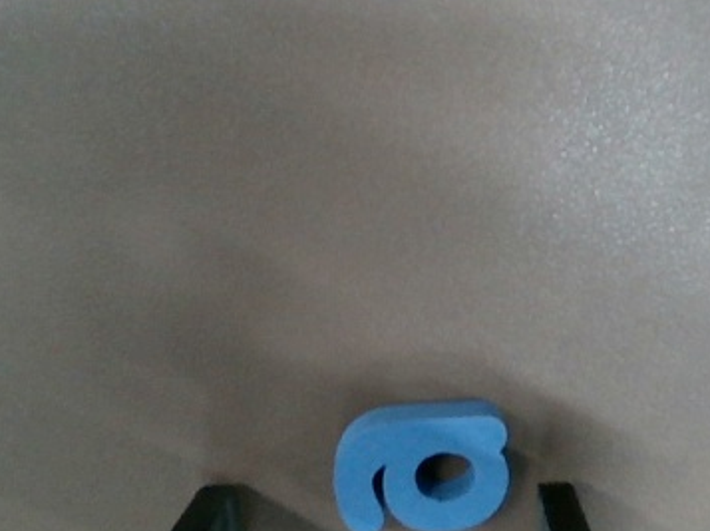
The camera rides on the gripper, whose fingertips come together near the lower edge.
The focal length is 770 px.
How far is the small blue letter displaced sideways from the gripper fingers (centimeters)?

Approximately 0.2cm to the right.

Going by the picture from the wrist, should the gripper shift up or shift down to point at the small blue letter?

Up, in its own frame.

